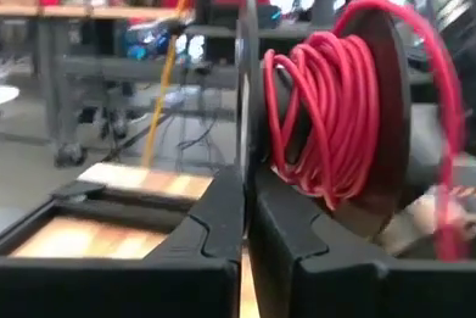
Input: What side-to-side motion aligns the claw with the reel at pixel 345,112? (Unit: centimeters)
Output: Right: 3.0 centimeters
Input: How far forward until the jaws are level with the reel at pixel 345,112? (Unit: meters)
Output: 0.009 meters
